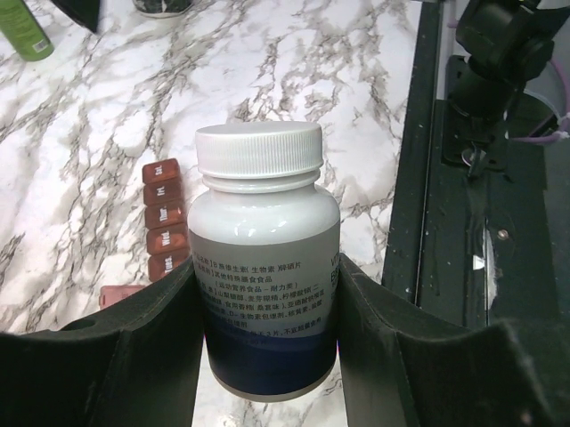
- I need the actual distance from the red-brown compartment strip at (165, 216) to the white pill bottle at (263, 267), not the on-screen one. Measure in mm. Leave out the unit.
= 282
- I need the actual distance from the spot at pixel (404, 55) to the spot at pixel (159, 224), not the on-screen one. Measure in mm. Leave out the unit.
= 419
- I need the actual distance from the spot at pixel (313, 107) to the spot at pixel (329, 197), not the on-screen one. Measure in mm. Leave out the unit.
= 374
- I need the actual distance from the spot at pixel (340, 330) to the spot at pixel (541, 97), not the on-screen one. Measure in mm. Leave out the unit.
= 501
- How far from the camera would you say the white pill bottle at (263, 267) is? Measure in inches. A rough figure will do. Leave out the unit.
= 4
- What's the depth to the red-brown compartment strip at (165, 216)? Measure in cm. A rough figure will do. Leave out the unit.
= 35
